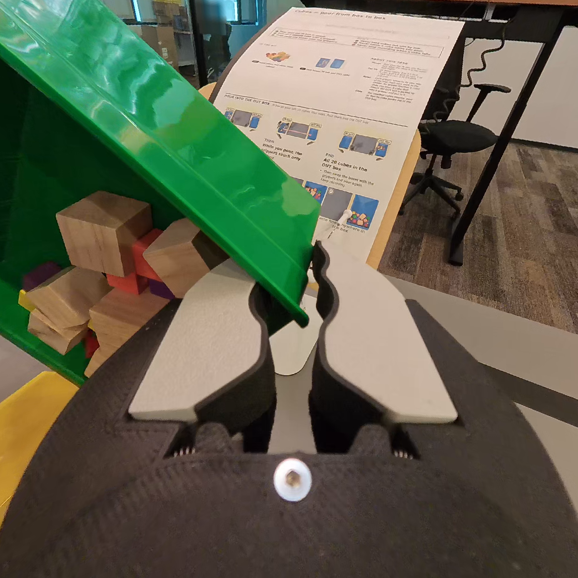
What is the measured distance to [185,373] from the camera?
7.2 cm

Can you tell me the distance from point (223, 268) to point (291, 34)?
0.522 m

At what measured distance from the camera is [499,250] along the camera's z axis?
1937 mm

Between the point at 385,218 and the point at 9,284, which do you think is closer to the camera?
the point at 9,284

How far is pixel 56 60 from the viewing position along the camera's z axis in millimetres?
89

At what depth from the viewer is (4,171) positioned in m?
0.207

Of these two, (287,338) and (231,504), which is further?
(287,338)

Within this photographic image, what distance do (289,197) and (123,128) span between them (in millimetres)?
73

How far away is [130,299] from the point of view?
8.74 inches

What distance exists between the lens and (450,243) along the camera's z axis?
1.966m

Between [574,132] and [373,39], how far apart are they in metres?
4.433

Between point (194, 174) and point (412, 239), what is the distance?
2.084 meters

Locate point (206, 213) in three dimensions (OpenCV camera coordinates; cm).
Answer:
(-2.6, -2.4, 9.6)

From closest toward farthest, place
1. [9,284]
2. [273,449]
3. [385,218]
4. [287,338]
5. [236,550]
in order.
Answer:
[236,550] < [9,284] < [385,218] < [273,449] < [287,338]

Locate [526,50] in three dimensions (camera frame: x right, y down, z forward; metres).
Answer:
(2.448, -2.473, 2.996)

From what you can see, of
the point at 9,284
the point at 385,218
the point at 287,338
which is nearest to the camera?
the point at 9,284

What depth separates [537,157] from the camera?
129.59 inches

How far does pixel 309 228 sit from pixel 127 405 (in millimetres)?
102

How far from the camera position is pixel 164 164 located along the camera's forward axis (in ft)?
0.314

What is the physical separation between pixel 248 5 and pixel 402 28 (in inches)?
234.45

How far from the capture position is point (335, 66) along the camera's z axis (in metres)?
0.402

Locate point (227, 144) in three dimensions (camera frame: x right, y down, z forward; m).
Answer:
(-0.027, -0.064, 0.131)
